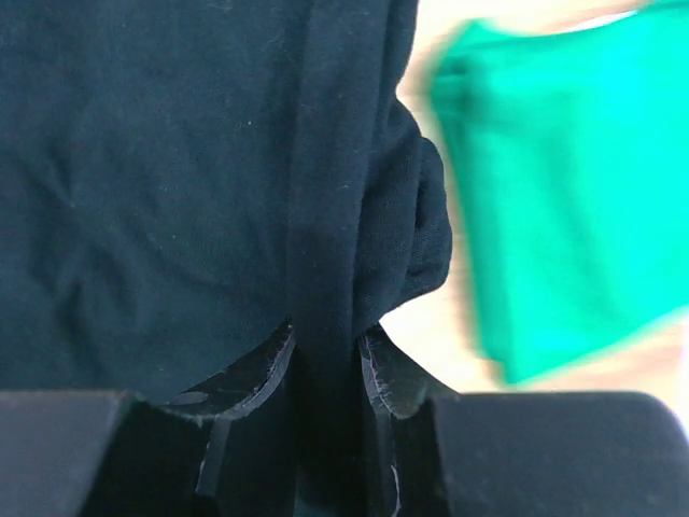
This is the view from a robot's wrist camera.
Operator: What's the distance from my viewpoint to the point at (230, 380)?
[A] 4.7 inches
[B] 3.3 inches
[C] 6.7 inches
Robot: [B] 3.3 inches
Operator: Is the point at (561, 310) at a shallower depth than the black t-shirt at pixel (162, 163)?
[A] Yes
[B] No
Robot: [B] No
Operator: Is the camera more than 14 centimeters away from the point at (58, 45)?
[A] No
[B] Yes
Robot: [B] Yes
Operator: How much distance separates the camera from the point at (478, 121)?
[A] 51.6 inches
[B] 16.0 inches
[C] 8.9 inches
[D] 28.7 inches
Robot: [C] 8.9 inches
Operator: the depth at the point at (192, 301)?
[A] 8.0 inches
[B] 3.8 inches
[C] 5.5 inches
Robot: [A] 8.0 inches
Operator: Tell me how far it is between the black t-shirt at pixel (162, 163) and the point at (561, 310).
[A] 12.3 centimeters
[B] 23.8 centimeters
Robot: [B] 23.8 centimeters
